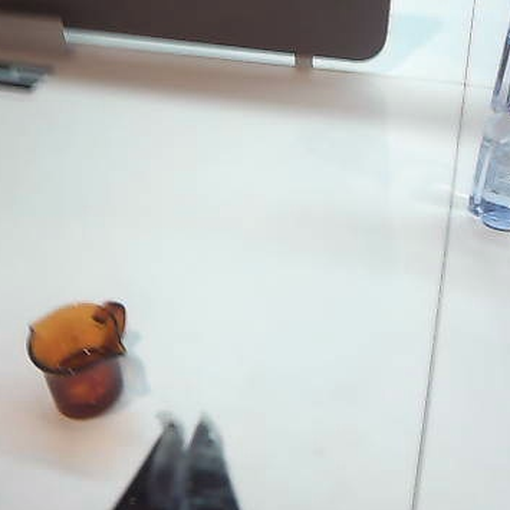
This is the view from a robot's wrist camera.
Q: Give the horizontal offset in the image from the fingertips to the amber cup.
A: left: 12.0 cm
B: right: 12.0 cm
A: A
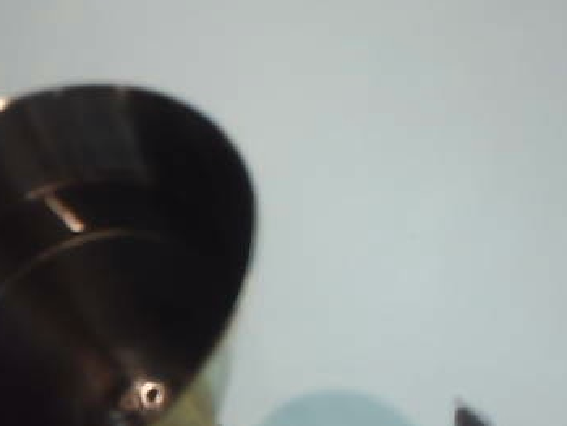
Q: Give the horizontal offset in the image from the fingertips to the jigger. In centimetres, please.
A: left: 1.8 cm
